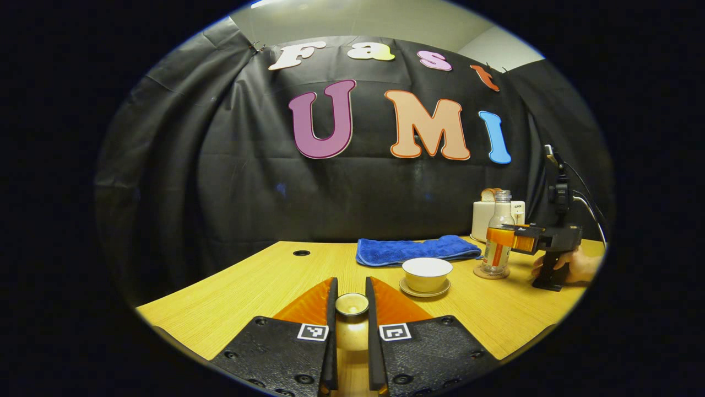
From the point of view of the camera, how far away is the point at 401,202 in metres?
0.59

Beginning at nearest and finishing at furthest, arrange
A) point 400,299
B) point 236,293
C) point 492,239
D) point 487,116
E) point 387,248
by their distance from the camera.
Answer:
point 400,299
point 236,293
point 492,239
point 387,248
point 487,116

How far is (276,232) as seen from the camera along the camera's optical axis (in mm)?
627

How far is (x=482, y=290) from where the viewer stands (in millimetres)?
209

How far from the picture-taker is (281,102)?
0.57 metres

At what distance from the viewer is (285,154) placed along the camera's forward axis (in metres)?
0.61

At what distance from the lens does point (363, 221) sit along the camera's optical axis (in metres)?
0.62

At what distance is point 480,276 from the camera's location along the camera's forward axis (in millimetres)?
258

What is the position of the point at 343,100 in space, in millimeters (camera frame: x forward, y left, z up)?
(456, 25, 355)

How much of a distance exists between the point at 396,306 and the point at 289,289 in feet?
0.82

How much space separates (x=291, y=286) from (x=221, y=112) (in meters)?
0.76

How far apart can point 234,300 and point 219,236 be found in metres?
0.43

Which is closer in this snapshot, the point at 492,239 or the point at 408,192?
the point at 492,239

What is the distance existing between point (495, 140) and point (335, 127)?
2.238 ft

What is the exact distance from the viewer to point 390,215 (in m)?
0.61

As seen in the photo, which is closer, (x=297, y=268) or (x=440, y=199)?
(x=297, y=268)

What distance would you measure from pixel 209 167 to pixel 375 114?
653 millimetres

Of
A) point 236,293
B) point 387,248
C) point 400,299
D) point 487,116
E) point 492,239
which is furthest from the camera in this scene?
point 487,116

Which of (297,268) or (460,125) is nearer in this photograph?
(297,268)

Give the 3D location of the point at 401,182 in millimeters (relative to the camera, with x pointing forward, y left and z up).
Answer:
(582, -169, 76)

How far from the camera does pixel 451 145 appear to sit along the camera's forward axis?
54.5cm

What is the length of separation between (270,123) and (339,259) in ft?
2.04

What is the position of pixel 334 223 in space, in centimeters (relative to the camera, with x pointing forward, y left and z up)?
(63.0, 6.4, -8.5)
